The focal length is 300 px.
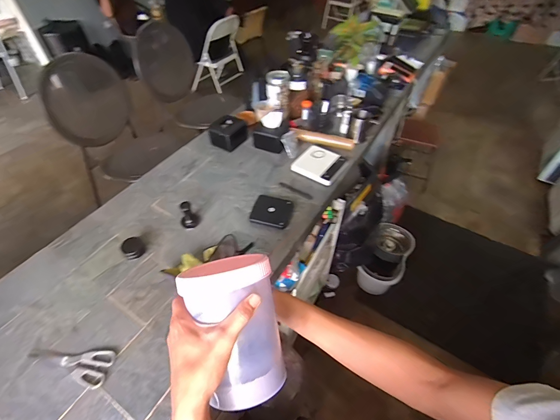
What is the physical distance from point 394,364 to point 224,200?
731mm

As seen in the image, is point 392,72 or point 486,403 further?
point 392,72

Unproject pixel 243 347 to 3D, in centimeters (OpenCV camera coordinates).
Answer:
(-4.6, 17.2, 37.0)

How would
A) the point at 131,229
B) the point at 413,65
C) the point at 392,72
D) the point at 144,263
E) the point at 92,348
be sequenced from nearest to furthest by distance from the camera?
the point at 92,348, the point at 144,263, the point at 131,229, the point at 392,72, the point at 413,65

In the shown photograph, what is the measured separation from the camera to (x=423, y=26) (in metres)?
2.19

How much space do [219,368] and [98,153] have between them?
5.528 ft

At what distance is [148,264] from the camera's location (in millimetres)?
854

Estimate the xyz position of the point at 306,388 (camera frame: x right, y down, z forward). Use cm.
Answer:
(12.6, 87.0, 144.2)

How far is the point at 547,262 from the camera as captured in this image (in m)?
2.10

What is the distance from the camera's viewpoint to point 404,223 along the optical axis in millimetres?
2528

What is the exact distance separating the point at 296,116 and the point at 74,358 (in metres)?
1.19

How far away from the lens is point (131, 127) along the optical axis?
1.79 m

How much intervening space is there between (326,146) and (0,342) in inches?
46.32

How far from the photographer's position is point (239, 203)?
1.02 m

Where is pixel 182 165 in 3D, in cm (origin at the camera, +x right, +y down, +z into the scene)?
(-39.5, -17.9, 119.1)

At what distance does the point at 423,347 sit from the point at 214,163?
157.3 centimetres

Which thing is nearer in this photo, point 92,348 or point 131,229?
point 92,348

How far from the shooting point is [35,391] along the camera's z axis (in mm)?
628

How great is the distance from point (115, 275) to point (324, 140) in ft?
2.94

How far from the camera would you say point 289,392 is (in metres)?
1.21

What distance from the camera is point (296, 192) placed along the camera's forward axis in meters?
1.05

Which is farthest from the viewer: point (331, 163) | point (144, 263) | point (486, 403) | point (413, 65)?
point (413, 65)
